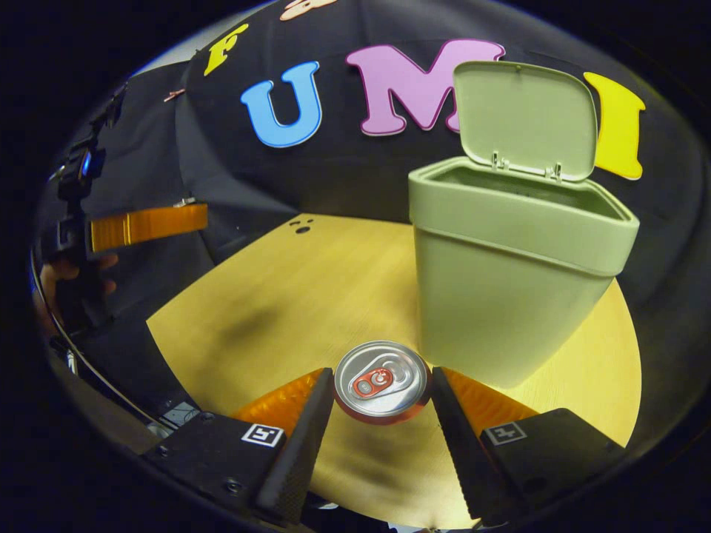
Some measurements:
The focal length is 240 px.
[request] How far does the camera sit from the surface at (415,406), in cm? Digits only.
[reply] 10.5
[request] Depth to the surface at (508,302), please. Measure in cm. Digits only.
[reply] 16.1
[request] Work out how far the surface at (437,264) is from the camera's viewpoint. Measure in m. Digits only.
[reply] 0.194
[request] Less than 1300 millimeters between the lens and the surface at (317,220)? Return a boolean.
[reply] true
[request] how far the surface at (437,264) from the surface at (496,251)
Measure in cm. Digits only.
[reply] 5.8
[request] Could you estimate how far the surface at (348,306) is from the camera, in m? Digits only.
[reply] 0.441
